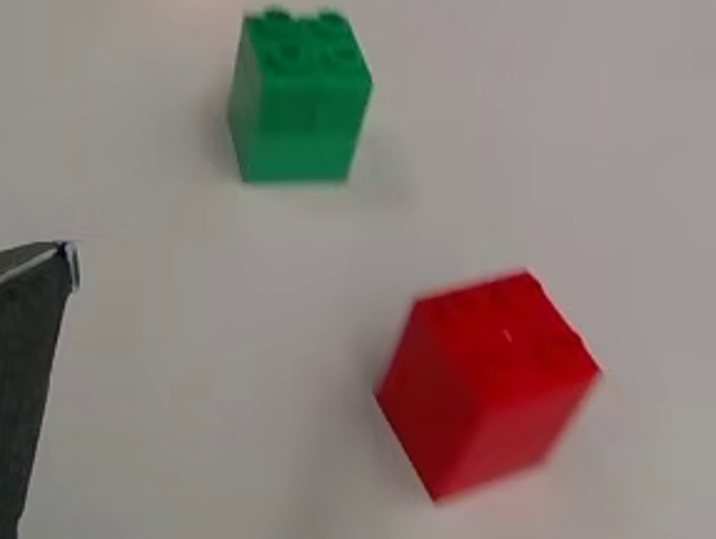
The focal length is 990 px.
Input: Depth of pixel x=303, y=101 from the viewer (metres)? Leave out the unit.
Output: 0.254
Input: Depth of the red cube at pixel x=487, y=380 from the viewer (metres)? Leave out the unit.
Output: 0.199
Input: Depth of pixel x=210, y=150 from the viewer (metres)? Leave out the unit.
Output: 0.277
Input: Depth of pixel x=492, y=360 from the viewer (metres)? Leave out the unit.
Output: 0.202
